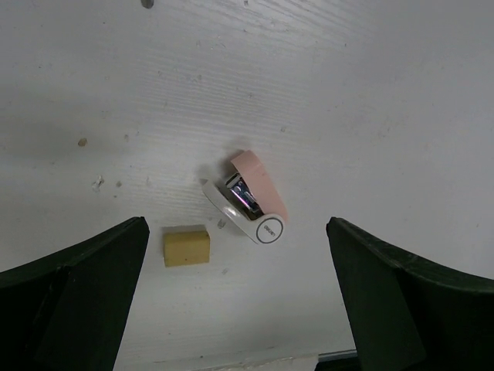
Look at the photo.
Q: gripper to the tan eraser at (186, 246): go left or go right?
A: left
Q: Tell the distance of the fingers tips to the grey-pink sharpener-like block at (251, 202). Roughly is fine.
A: 6 cm
Q: Along the viewing direction, how far away is the tan eraser at (186, 246)? Roughly is fine.
A: 21 cm
